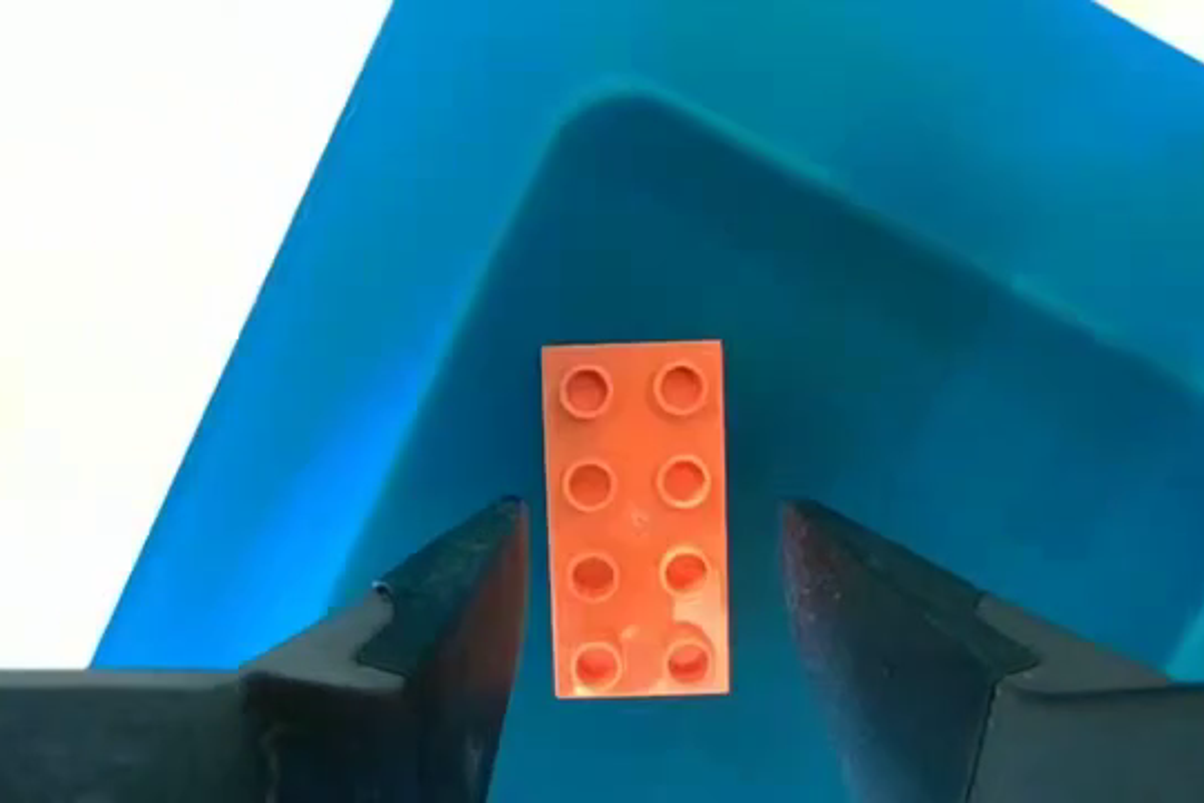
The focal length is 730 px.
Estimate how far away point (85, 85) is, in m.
0.141
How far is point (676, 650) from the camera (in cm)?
11.7
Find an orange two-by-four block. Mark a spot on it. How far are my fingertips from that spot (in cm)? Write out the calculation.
Where the fingertips would meet: at (666, 534), depth ≈ 11.0 cm
Orange two-by-four block: at (632, 402), depth ≈ 11.6 cm
Ahead = object depth - fingertip depth = 11.6 - 11.0 = 0.6 cm
Right of the fingertips ≈ -0.5 cm
Down from the fingertips ≈ -2.0 cm
Total distance = √(ahead² + right² + down²) = √(0.6² + (-0.5)² + (-2.0)²) = 2.1 cm
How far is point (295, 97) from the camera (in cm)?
14.1
